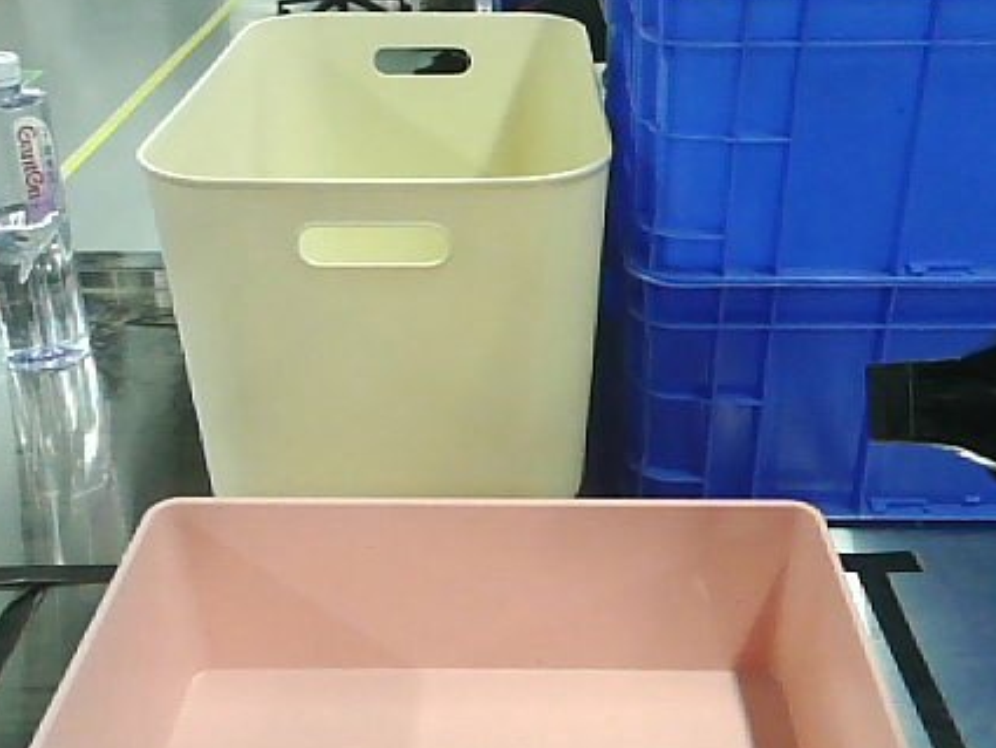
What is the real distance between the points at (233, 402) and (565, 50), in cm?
40.1
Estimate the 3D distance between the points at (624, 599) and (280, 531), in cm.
17.3
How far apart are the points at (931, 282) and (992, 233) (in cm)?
4.2
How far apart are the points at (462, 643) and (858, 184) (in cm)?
31.6
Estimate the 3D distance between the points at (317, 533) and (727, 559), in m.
0.200
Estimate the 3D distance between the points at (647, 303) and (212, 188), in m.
0.243
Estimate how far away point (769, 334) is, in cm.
64.2
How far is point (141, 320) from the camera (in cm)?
94.5
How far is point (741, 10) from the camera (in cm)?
56.7
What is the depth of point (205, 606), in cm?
57.8
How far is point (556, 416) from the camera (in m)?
0.653
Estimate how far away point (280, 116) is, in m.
0.899
